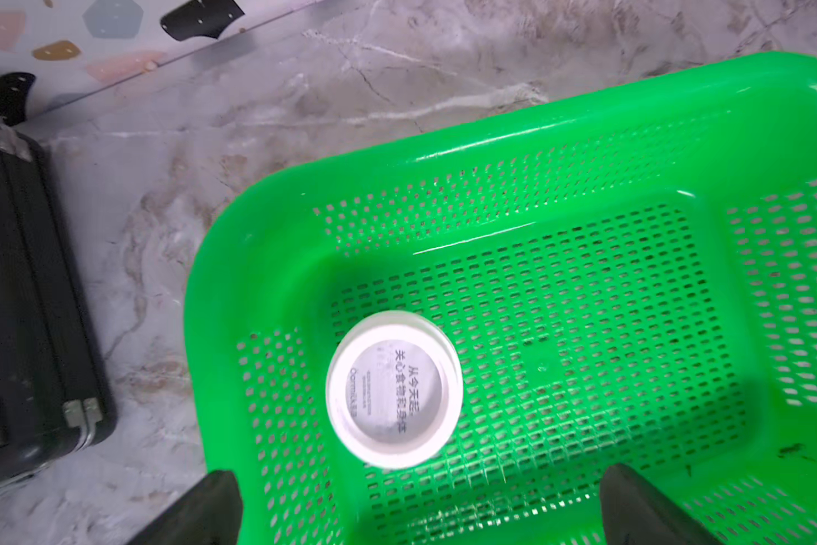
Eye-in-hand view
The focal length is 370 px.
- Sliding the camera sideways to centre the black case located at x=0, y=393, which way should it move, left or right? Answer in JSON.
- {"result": "left"}
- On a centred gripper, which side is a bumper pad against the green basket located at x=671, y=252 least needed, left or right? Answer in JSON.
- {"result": "left"}
